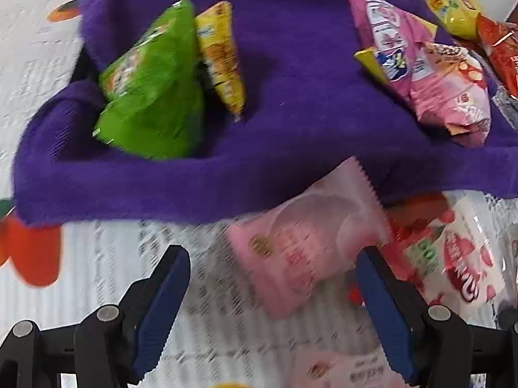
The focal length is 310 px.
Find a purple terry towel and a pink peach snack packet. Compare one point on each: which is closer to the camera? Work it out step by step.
Purple terry towel: at (313, 112), depth ≈ 21.4 cm
Pink peach snack packet: at (310, 239), depth ≈ 14.6 cm
Depths: 14.6 < 21.4
Closer to the camera: pink peach snack packet
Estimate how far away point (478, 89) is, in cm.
17.4
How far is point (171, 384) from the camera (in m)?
0.12
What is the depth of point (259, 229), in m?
0.15
